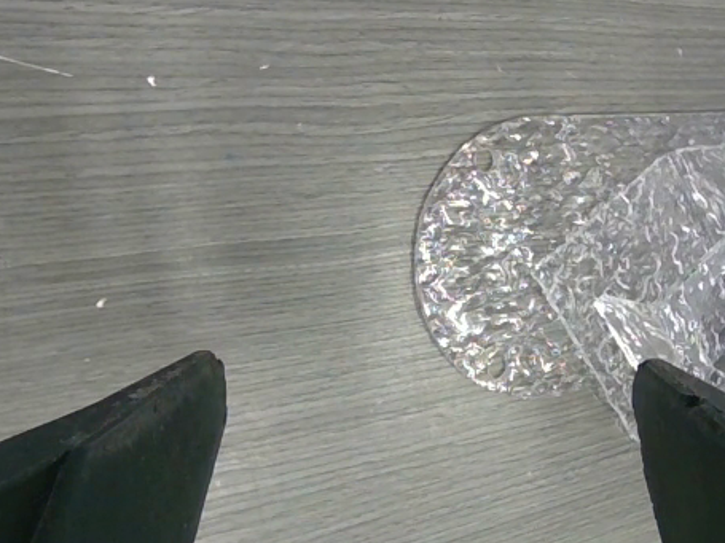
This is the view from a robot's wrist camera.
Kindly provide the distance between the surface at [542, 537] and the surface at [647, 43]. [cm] 22.5 centimeters
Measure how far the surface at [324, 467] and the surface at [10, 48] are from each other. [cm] 17.2 centimeters
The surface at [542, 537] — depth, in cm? 29.9 centimeters
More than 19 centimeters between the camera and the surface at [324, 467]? Yes
